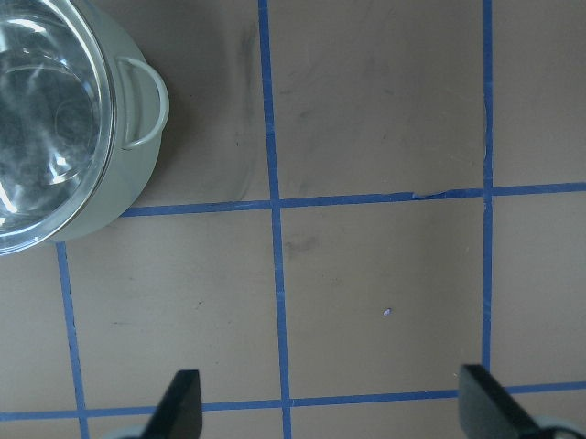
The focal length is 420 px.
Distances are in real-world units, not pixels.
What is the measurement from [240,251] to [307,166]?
4.74 inches

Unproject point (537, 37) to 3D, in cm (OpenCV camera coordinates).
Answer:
(25.3, -18.9, 44.5)

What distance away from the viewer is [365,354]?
0.494 m

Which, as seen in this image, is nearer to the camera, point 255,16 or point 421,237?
point 255,16

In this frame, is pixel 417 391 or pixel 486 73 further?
pixel 417 391

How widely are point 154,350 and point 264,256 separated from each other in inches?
6.75

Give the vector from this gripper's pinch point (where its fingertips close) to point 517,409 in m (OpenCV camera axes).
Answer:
(0.049, -0.008, -0.045)

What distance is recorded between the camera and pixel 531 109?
45.6cm

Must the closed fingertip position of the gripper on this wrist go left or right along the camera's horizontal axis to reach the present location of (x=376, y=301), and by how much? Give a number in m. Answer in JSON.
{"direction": "right", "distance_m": 0.079}

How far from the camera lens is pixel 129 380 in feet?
1.634

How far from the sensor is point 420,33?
44.5cm

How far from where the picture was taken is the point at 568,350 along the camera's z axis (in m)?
0.494

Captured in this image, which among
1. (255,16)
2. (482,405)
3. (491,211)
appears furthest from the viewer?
(491,211)

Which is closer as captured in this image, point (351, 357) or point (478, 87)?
point (478, 87)

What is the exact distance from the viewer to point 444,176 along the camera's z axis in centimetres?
46.6

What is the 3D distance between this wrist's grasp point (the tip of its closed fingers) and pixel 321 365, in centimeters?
35.5

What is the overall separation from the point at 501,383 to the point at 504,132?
0.294 m

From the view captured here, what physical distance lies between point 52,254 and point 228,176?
0.220m

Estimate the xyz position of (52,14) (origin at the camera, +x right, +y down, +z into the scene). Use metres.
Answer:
(-0.215, -0.178, 0.368)

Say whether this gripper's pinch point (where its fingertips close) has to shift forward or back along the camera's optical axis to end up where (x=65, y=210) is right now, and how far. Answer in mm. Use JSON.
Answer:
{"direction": "forward", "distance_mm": 176}

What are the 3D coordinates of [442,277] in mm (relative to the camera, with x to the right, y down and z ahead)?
(164, 69, 481)

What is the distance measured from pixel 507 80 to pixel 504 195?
0.403ft

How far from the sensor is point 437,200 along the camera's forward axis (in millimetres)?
470

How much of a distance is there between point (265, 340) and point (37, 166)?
30.3 centimetres

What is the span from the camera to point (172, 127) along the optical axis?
45.8 centimetres

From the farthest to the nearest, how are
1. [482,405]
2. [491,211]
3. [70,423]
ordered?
[70,423]
[491,211]
[482,405]

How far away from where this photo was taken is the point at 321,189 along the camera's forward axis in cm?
46.7
